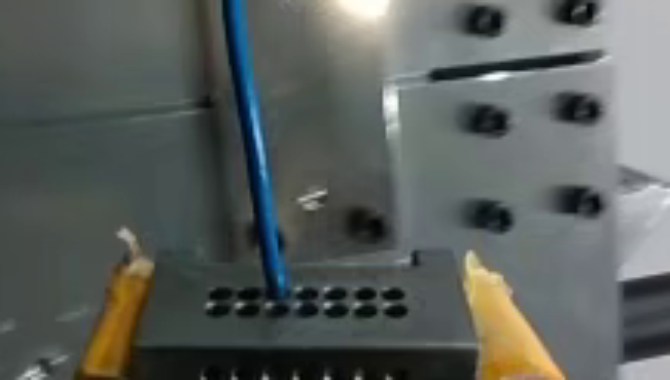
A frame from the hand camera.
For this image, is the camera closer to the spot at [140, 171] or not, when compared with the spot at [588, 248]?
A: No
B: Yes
B
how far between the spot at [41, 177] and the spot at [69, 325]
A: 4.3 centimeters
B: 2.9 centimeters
A
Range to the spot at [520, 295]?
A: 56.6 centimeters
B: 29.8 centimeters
B
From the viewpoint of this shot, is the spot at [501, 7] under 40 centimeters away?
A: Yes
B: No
A
